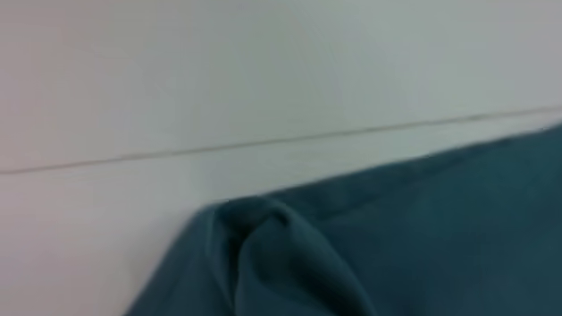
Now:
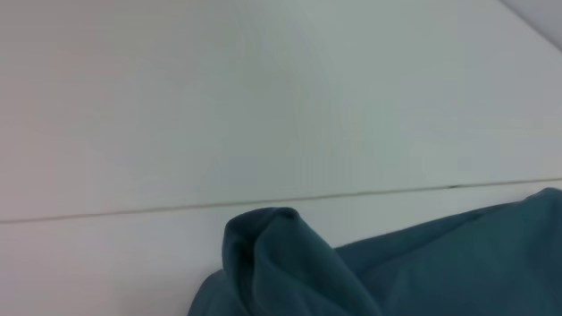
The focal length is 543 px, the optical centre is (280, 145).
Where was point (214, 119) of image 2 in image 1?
[206, 62]
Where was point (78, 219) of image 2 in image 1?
[52, 176]
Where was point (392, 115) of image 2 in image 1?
[405, 51]
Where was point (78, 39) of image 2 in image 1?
out of view
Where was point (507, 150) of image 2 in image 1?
[534, 83]
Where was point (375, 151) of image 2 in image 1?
[389, 90]
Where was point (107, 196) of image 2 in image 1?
[86, 149]
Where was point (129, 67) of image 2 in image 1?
[107, 10]
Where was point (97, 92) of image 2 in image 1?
[71, 37]
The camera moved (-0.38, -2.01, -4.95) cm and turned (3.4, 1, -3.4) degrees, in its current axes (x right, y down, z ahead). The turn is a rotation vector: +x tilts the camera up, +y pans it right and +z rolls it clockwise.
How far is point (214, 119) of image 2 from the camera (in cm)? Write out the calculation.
Match in image 1: (206, 62)
Lens distortion: small
Corrected for the turn = (206, 62) rotated by (-3.4, -1, 3.4) degrees = (201, 90)
Parallax in y = 90 − 119 = -29 px
Pixels from centre = 90 − 145 = -55 px
Depth = (focal length × move down − pixels from centre × move ahead) / parallax = (543 × (-2.01) − (-55) × (-4.95)) / (-29) = (-1091.43 − 272.25) / (-29) = -1363.68 / (-29) = 47.0 cm
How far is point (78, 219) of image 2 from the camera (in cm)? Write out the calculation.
Match in image 1: (52, 176)
Lens distortion: small
Corrected for the turn = (52, 176) rotated by (-3.4, -1, 3.4) degrees = (37, 195)
Parallax in x = 37 − 78 = -41 px
Pixels from centre = 37 − 280 = -243 px
Depth = (focal length × move right − pixels from centre × move ahead) / parallax = (543 × (-0.38) − (-243) × (-4.95)) / (-41) = (-206.34 − 1202.85) / (-41) = -1409.19 / (-41) = 34.4 cm
